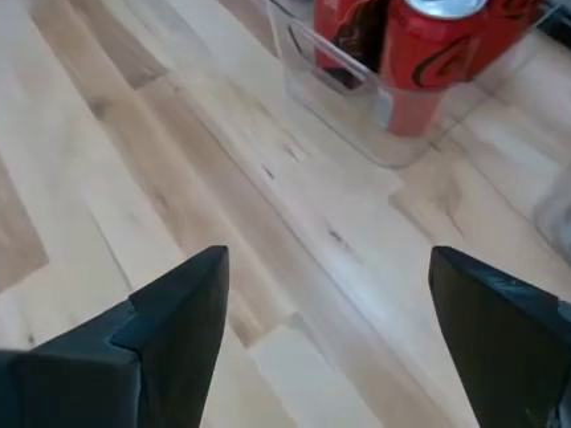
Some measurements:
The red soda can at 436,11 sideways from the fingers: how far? Right by 8 cm
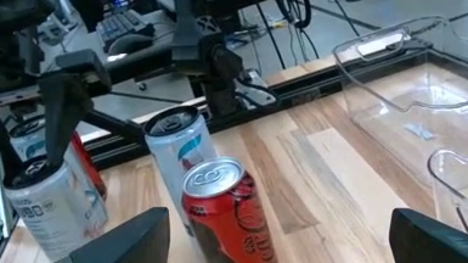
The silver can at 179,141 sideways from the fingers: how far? Left by 7 cm
